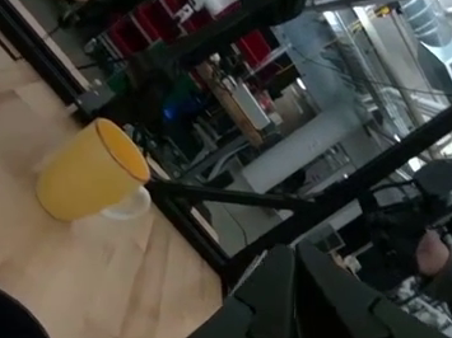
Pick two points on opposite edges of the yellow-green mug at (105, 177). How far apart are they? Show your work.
True size ≈ 11.8 cm
Endpoints: (63, 220), (136, 147)
Size in pixels = √((136 − 63)² + (220 − 147)²) = 103 px
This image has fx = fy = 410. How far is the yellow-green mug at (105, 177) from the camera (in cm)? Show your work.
Depth = focal length × true size / size in pixels = 410 × 11.8 / 103 = 47.0 cm
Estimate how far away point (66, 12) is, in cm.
363.9
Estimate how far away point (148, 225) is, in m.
0.673
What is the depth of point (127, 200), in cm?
65.8
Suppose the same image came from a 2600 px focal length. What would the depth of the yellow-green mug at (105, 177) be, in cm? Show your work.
Depth = focal length × true size / size in pixels = 2600 × 11.8 / 103 = 297.9 cm
